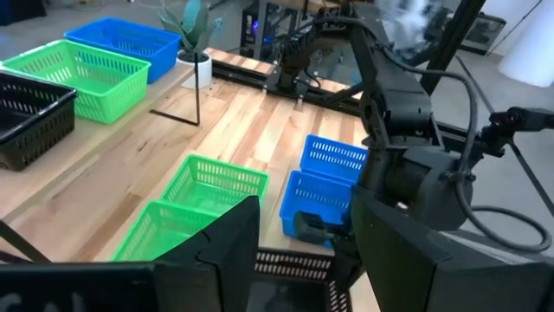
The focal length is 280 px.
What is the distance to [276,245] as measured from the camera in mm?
463

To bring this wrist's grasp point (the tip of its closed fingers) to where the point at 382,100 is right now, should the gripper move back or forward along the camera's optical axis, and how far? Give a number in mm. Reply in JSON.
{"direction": "forward", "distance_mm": 210}

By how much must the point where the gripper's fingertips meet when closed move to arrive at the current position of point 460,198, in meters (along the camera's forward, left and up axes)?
(0.151, -0.160, -0.019)

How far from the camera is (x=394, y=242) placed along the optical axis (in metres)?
0.073

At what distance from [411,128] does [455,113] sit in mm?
2846

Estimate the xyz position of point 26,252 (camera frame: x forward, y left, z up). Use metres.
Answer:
(0.302, 0.276, -0.102)

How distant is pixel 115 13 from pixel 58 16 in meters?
0.486

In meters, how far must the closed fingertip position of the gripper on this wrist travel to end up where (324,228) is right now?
0.251

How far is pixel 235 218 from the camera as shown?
0.083 metres

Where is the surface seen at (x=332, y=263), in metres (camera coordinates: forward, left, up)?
(0.398, -0.076, -0.150)

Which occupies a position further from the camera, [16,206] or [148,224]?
[148,224]

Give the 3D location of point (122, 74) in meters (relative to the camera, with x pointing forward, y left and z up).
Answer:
(0.438, 0.248, 0.133)

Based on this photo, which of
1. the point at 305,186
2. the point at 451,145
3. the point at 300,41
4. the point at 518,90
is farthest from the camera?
the point at 518,90

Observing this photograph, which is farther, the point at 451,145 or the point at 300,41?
the point at 451,145

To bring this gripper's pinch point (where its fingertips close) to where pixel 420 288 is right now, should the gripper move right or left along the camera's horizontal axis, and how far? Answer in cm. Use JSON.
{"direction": "right", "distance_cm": 2.2}

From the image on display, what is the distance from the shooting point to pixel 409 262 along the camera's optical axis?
0.220 feet

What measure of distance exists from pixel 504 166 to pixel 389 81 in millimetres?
2574

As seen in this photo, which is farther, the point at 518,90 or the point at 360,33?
the point at 518,90

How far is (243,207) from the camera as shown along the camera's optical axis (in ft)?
0.303

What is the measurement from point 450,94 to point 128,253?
3.437 metres

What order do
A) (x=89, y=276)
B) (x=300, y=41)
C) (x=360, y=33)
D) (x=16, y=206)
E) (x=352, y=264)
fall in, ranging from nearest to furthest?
(x=89, y=276), (x=16, y=206), (x=352, y=264), (x=360, y=33), (x=300, y=41)

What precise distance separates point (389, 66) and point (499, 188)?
225.1cm

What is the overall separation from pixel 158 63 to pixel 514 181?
2.634 meters

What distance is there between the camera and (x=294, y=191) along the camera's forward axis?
0.533 m

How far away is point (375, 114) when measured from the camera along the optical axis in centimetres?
32.2

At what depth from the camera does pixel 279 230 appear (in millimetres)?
486

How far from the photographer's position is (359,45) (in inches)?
15.60
